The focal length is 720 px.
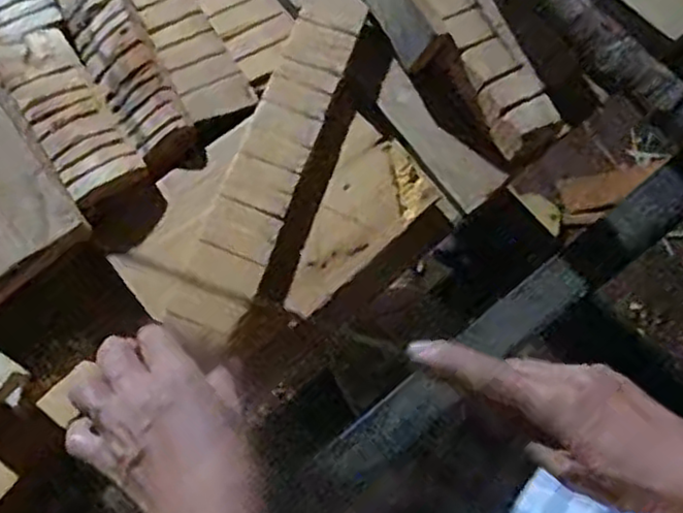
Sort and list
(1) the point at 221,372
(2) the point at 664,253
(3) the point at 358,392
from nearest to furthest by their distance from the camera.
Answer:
(1) the point at 221,372, (3) the point at 358,392, (2) the point at 664,253

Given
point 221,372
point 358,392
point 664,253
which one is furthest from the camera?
point 664,253

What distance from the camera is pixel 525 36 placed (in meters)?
0.510

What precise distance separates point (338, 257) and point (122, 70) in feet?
0.646

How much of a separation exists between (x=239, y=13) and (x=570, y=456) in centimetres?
36.6

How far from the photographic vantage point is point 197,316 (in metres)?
0.427

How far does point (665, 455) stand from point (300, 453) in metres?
0.200

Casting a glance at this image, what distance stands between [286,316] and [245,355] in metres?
0.035

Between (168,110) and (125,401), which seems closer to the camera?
(125,401)

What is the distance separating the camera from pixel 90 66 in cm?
48.9

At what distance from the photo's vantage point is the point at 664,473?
33.9 cm

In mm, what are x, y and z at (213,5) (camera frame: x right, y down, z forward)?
(-94, -182, 516)

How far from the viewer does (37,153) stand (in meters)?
0.445

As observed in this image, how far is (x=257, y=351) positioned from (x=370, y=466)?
101 millimetres

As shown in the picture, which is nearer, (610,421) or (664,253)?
(610,421)

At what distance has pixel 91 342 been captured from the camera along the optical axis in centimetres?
43.3

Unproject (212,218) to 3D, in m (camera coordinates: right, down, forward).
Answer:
(-0.080, -0.024, 0.441)

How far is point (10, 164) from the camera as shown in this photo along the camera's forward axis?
0.442m

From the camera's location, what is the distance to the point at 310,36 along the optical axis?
492 millimetres

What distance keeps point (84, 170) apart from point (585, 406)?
12.60 inches

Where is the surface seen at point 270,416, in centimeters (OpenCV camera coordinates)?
(-4.3, 9.5, 42.8)

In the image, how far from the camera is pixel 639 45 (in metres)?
0.504

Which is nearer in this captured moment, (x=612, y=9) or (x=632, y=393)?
(x=632, y=393)
